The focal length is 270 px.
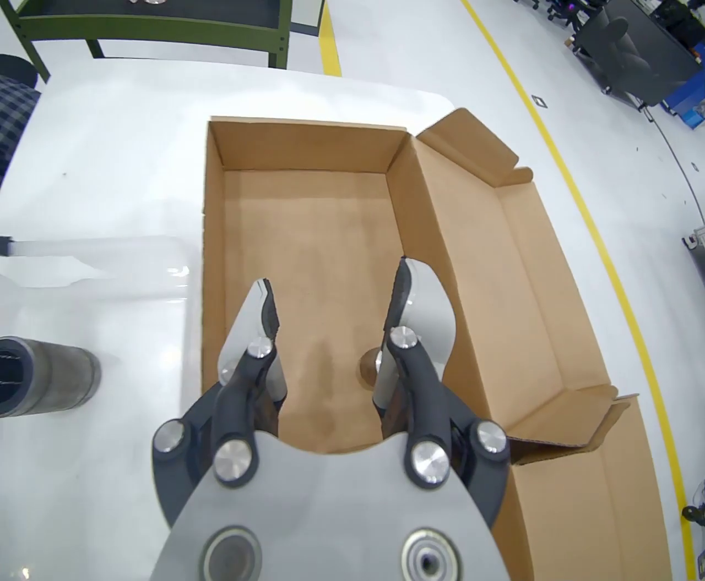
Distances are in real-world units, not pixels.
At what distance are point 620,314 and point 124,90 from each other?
1982 millimetres

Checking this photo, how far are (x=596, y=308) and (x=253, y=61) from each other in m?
2.03

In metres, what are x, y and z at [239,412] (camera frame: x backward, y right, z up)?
(-0.068, -0.027, -0.034)

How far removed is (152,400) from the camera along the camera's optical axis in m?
0.22

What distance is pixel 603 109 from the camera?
2119 millimetres

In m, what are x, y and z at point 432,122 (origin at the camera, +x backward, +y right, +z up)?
(-0.406, 0.138, 0.252)

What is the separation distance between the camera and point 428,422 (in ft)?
0.21

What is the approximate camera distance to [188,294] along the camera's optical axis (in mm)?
253

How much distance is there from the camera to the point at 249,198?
297 millimetres

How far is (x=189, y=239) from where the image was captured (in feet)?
0.90

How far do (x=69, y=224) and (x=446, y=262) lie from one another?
38.1cm

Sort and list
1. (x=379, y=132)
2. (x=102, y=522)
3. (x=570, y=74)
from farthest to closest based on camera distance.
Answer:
1. (x=570, y=74)
2. (x=379, y=132)
3. (x=102, y=522)

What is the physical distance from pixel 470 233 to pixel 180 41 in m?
0.84

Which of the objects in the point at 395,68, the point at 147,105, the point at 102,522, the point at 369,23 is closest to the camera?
the point at 102,522

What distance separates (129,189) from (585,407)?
534mm

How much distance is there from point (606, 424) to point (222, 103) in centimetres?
54.7

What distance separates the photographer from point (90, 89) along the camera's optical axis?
305 mm

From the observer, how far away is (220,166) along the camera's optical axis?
0.28m

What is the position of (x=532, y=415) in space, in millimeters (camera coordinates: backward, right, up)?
(-240, 179, -128)

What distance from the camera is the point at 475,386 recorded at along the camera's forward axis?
0.22m

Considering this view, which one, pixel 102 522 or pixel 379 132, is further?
pixel 379 132

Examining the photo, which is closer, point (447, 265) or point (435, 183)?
point (447, 265)

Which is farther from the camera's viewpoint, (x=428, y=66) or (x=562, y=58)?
(x=562, y=58)
